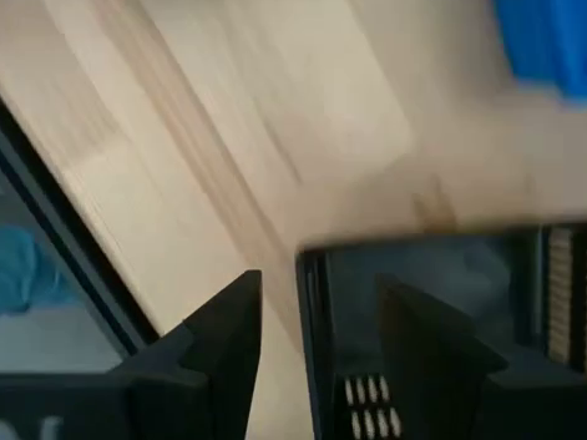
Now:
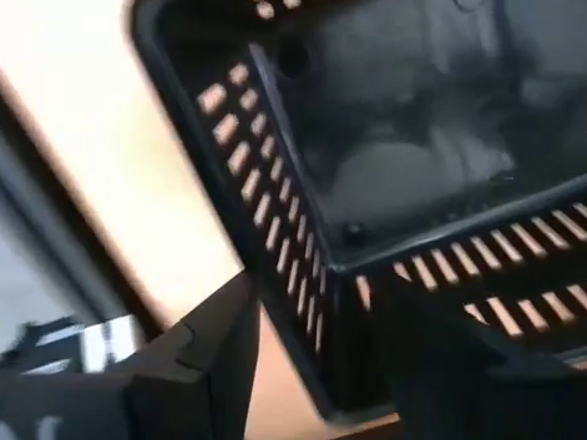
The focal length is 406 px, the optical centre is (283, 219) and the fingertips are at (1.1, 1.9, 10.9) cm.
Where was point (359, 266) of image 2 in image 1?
[348, 374]
